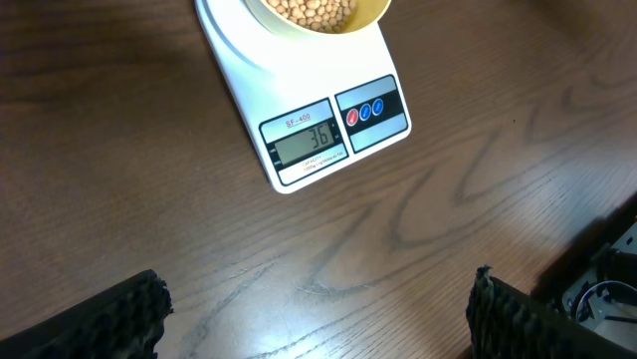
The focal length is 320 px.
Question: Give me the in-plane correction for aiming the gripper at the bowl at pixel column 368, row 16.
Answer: Right by 0.035 meters, then up by 0.076 meters

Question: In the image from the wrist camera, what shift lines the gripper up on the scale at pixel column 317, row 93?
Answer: Left by 0.004 meters, then up by 0.017 meters

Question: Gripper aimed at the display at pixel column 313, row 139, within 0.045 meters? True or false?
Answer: True

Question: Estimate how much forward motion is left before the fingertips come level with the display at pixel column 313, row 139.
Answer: About 0.191 meters

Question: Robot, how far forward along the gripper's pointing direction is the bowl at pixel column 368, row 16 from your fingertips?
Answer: About 0.196 meters

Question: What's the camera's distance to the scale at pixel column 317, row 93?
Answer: About 0.274 meters

